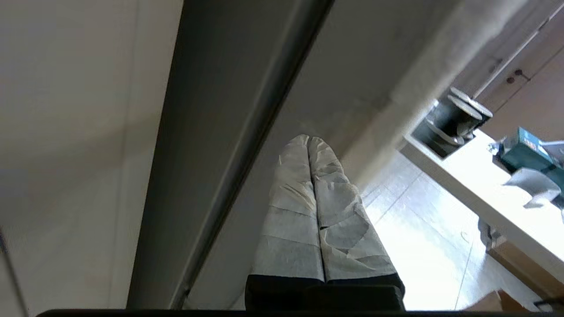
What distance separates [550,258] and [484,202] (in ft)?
0.487

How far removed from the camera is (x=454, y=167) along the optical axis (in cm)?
63.2

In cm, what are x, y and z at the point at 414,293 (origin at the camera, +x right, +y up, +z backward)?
(73.1, -73.1, -158.6)

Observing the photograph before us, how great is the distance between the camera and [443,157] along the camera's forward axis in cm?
63.5

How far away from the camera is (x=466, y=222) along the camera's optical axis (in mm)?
2378

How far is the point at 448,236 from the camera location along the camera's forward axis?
213.0cm

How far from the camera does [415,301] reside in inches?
60.73

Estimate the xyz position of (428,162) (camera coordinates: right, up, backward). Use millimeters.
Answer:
(311, -1, -612)

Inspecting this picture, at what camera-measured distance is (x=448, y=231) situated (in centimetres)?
218.3

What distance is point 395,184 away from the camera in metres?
2.500

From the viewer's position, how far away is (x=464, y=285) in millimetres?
1777

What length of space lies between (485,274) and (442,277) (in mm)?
416

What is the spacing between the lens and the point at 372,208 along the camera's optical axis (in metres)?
2.089

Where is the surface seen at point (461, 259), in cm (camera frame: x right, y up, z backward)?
(123.6, -67.1, -197.6)
